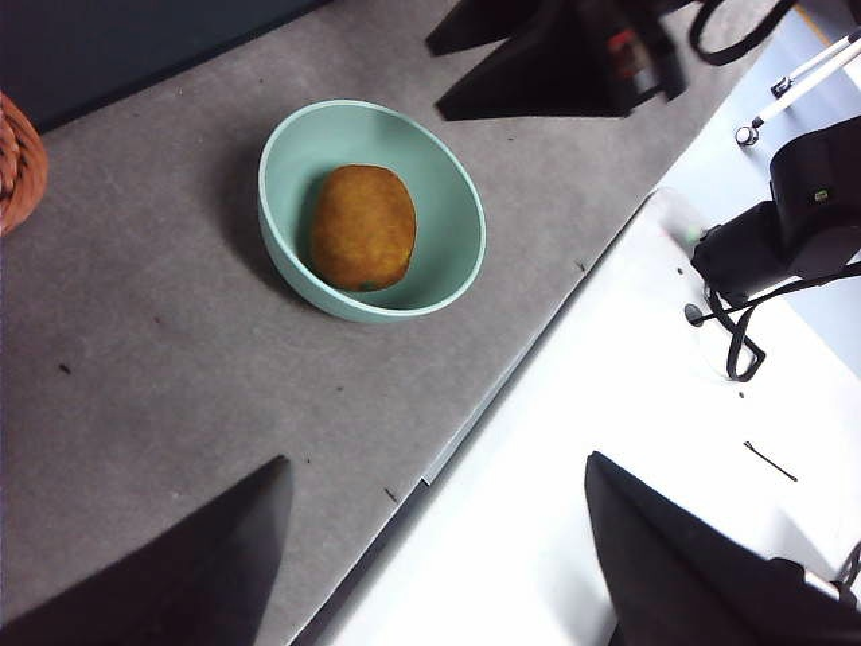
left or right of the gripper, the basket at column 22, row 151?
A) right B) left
B
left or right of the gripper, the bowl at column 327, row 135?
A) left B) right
A
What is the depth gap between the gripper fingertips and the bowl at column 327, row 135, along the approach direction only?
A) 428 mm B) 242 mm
B
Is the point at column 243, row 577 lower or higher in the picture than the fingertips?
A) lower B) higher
A
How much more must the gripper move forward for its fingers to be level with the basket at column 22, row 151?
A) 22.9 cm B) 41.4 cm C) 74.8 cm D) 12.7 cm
D
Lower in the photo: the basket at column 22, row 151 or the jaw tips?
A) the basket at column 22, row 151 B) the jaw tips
B
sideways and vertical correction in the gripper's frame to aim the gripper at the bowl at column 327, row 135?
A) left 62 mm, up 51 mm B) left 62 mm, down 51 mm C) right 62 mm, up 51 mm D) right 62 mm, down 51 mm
A
